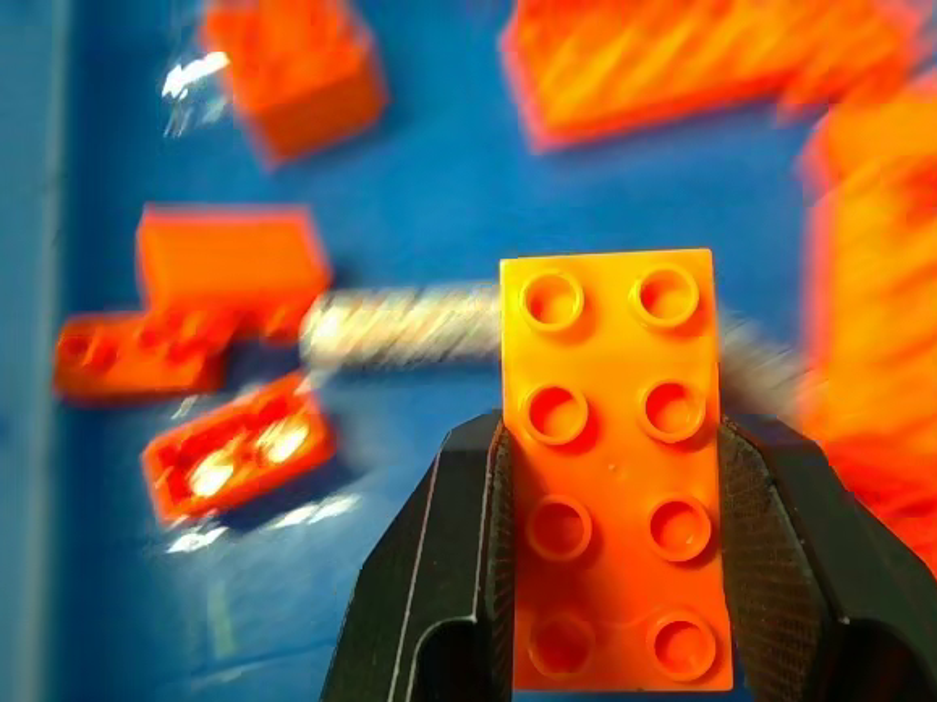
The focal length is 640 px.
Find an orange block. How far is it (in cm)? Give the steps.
Location: (609, 335)
Edge pixels: (606, 255), (624, 690)
Span in pixels = sqrt((624 - 606)^2 + (690 - 255)^2) = 435 px
Real span ≈ 6.1 cm
Depth = focal length * real span / span in pixels = 640 * 6.1 / 435 = 9.0 cm
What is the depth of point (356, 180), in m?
0.154
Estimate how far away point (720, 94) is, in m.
0.152
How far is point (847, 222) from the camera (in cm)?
13.3
